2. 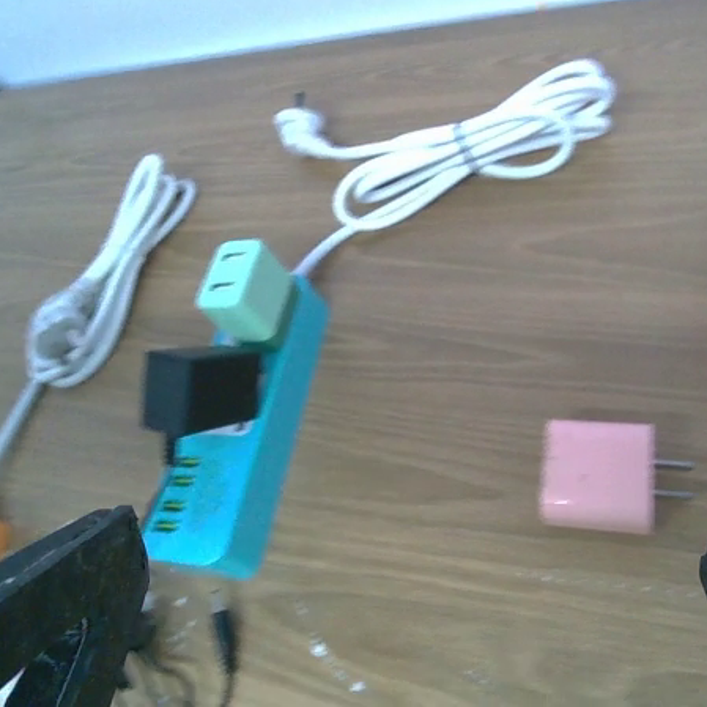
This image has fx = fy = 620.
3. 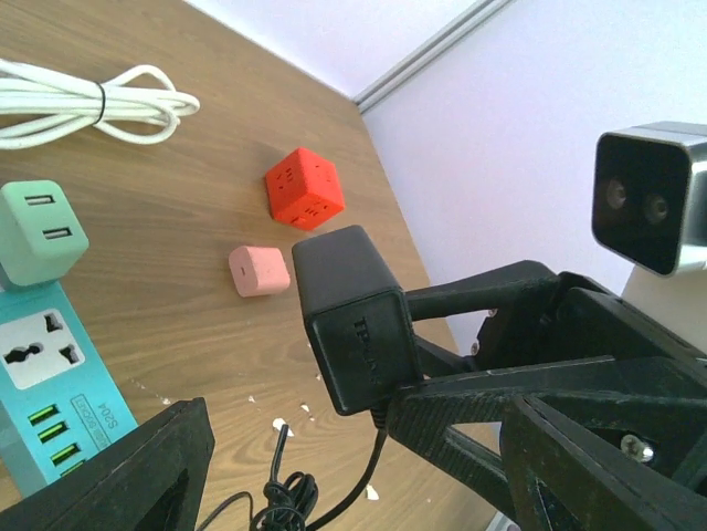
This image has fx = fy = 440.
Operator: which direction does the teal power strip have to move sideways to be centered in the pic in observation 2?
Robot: right
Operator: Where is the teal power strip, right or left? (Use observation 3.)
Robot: left
